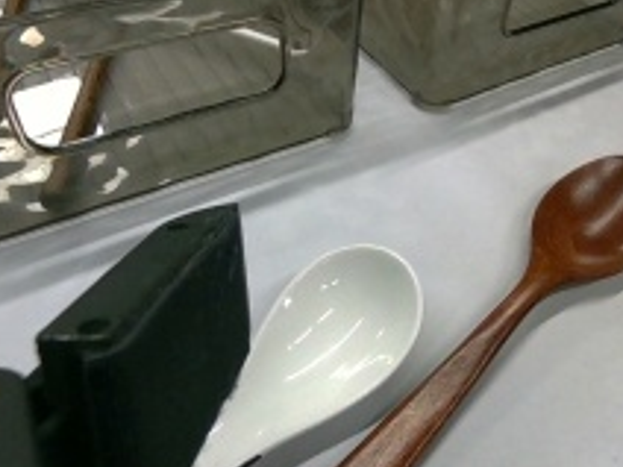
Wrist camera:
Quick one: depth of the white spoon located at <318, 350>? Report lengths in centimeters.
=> ~19 cm
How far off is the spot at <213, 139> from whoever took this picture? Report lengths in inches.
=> ~9 in
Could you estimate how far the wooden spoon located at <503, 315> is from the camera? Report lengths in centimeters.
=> ~20 cm
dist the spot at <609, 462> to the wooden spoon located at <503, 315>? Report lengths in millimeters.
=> ~52 mm
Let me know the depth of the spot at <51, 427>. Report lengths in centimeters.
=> ~7 cm
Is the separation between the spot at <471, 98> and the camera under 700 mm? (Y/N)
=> Y
